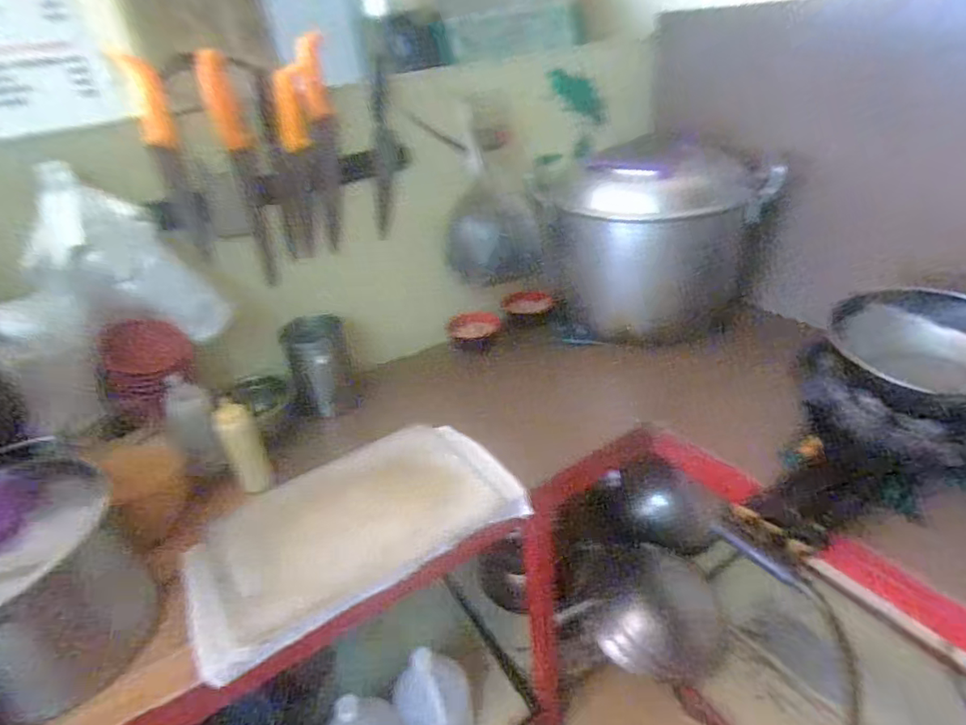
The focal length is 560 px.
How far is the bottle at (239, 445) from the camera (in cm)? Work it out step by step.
Edges: (224, 398), (263, 492)
Real size across the line of sight ≈ 16.3 cm
Size in pixels = √((263 − 224)² + (492 − 398)²) = 102 px
Distance = focal length × real size ÷ size in pixels = 560 × 16.3 ÷ 102 = 89.5 cm
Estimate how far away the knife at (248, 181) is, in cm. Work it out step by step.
Edges: (202, 48), (278, 281)
Real size across the line of sight ≈ 39.8 cm
Size in pixels = √((278 − 202)² + (281 − 48)²) = 245 px
Distance = focal length × real size ÷ size in pixels = 560 × 39.8 ÷ 245 = 91.0 cm
